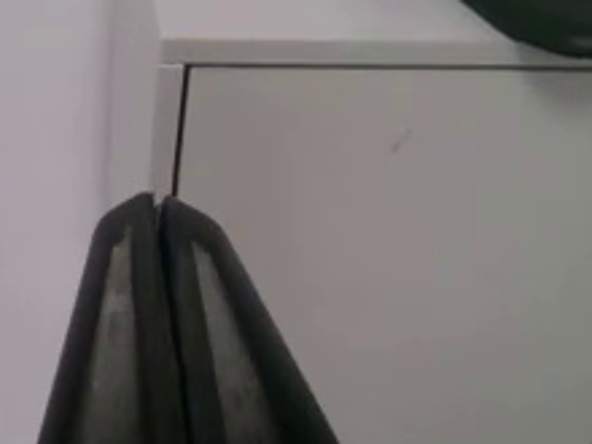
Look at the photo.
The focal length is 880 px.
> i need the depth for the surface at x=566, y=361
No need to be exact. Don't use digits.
Forty-three centimetres
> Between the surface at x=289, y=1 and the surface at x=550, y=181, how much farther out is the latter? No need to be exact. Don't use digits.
Five centimetres
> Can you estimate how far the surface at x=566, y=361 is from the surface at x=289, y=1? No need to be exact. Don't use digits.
Twenty-two centimetres
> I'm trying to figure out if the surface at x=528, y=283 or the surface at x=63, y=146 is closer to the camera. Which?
The surface at x=528, y=283
